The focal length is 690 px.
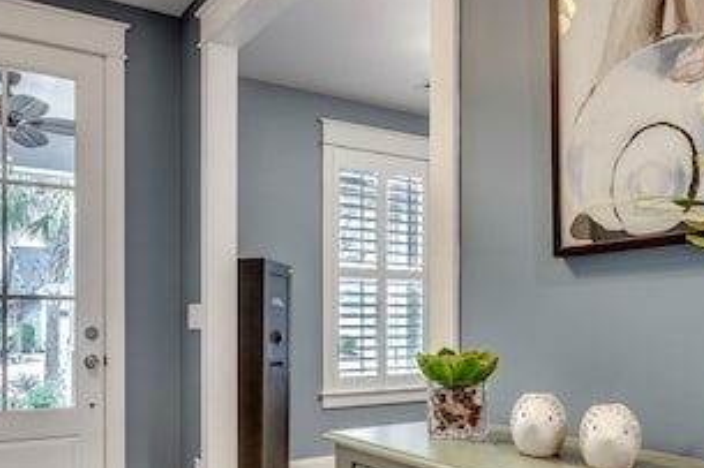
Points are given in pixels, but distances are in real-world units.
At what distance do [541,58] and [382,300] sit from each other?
3.39m

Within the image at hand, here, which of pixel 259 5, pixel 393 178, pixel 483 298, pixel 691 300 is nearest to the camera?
pixel 691 300

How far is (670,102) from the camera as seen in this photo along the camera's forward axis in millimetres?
1330

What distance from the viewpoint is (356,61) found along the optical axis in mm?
4102

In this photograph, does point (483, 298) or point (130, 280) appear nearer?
point (483, 298)

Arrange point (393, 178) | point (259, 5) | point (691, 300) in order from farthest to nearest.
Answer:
point (393, 178), point (259, 5), point (691, 300)

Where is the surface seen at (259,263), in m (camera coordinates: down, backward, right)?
(0.16, -3.49, -0.48)

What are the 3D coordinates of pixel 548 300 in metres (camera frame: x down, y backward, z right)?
(0.15, -1.51, 0.42)

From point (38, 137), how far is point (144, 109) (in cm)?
54

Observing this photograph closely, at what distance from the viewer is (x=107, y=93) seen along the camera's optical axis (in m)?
3.22

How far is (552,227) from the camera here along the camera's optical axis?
152cm

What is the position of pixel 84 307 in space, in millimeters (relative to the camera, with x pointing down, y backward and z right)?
(343, -3056, -1238)

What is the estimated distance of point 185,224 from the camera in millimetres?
3369

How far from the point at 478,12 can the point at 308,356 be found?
3092 millimetres

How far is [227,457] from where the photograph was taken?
304cm

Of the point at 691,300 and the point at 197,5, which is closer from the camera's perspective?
the point at 691,300

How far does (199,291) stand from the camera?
318 cm

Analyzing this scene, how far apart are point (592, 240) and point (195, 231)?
7.24ft

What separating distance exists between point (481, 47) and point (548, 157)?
0.36 meters

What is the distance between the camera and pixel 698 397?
1213mm

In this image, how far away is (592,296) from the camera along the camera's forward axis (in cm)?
142

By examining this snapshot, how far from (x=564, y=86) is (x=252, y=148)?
3.06 m

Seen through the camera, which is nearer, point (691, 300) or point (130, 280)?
point (691, 300)
